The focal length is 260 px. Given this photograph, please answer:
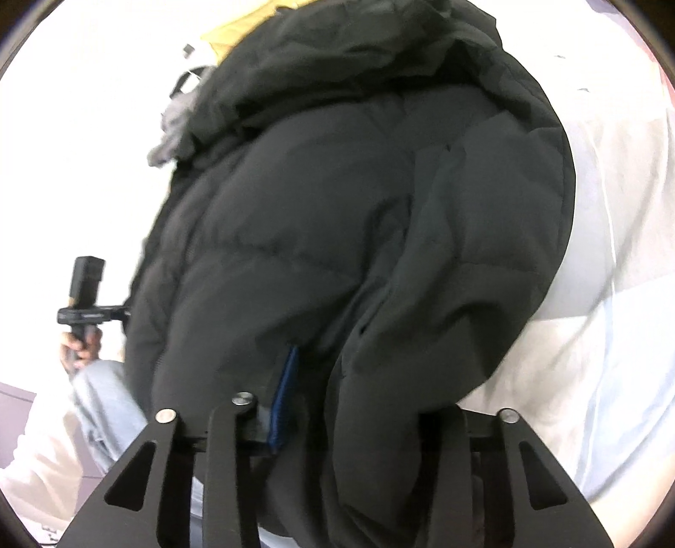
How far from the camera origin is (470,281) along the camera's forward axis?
8.4 centimetres

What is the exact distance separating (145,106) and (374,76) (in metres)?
1.762

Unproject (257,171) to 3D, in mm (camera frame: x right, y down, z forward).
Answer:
(-72, -93, 215)

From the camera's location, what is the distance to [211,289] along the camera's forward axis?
0.561 ft

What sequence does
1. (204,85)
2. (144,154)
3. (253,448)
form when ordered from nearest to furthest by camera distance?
(253,448) → (204,85) → (144,154)

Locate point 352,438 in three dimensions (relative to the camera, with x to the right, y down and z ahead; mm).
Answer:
(5, 49, 67)

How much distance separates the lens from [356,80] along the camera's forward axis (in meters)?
0.201

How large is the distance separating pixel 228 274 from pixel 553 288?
21.1cm

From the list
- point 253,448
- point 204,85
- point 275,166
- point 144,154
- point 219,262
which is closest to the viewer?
point 253,448

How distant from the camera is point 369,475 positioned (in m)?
0.060

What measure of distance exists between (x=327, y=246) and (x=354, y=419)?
4.22 inches

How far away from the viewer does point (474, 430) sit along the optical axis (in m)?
0.062

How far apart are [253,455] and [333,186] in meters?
0.165

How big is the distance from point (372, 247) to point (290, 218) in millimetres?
61

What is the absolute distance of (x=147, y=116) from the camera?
108.9 centimetres

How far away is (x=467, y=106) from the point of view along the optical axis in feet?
0.518

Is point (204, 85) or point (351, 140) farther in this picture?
point (204, 85)

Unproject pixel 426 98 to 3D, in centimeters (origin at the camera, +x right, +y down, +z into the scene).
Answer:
(7.8, -15.3, 18.0)

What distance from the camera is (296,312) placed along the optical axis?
0.139 meters

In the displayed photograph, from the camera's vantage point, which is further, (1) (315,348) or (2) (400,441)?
(1) (315,348)

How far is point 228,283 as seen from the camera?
0.548 ft

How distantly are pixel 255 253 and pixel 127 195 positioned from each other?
1532 millimetres

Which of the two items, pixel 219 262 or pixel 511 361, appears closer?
pixel 511 361
